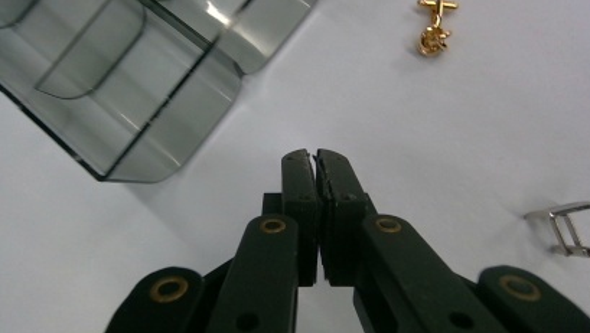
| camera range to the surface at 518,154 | 131 millimetres. |
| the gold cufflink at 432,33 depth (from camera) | 133 millimetres. |
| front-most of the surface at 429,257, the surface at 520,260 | The surface at 429,257. |
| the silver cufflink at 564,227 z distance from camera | 126 millimetres. |
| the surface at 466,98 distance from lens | 136 millimetres. |
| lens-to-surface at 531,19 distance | 137 millimetres. |
